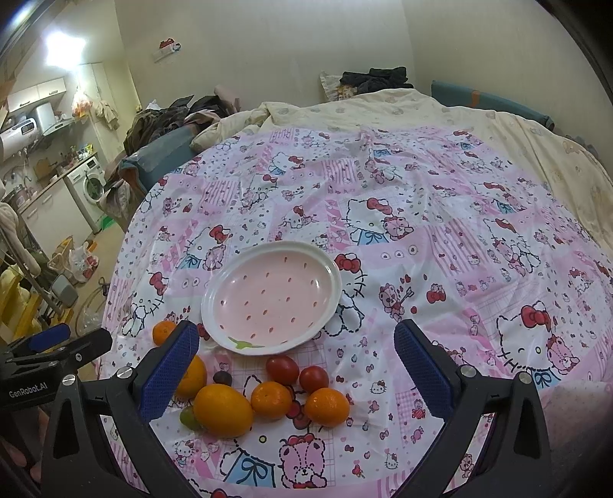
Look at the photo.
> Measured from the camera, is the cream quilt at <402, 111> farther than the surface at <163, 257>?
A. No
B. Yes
B
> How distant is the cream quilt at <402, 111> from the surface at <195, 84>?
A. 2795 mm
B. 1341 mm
B
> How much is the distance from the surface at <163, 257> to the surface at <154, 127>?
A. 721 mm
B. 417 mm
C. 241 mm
A
